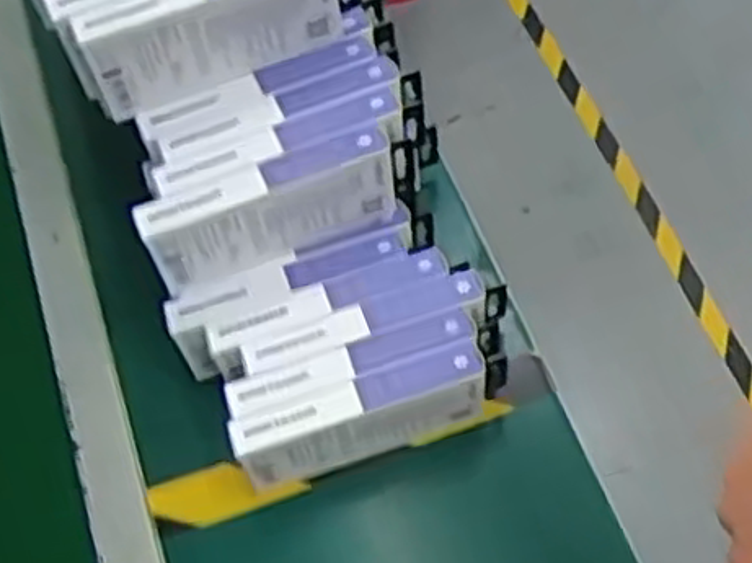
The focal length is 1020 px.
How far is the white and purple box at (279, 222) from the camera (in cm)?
70.8
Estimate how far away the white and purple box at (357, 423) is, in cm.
70.7
